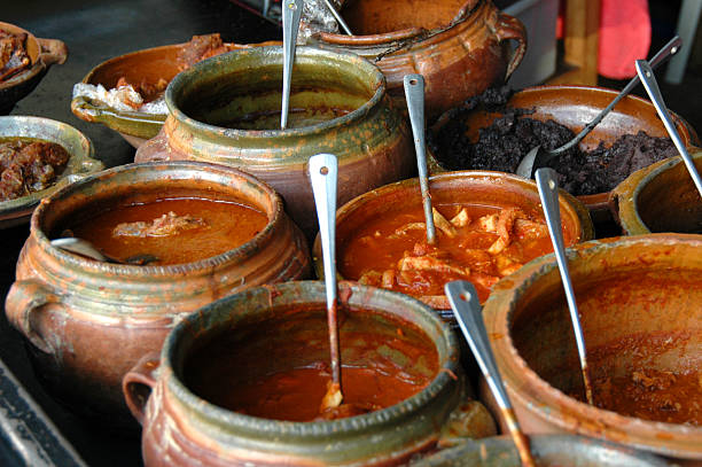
Q1. Need to know the nearer one: the spoon handle at (561, 259) or the terracotta pot at (454, 192). Answer in a sentence.
A1. From the camera's viewpoint, the closer of the spoon handle at (561, 259) and the terracotta pot at (454, 192) is the spoon handle.

Q2. Which is farther out, pixel (677, 174) or the shallow clay dish at (575, 119)? Answer in a sentence.
A2. Comparing how far pixel (677, 174) and the shallow clay dish at (575, 119) are from the camera, the farther is the shallow clay dish at (575, 119).

Q3. Depth to the pot lip at (313, 425), please. Use meters. Round it. Answer in a sentence.
A3. The pot lip at (313, 425) appears at a camera distance of 0.9m.

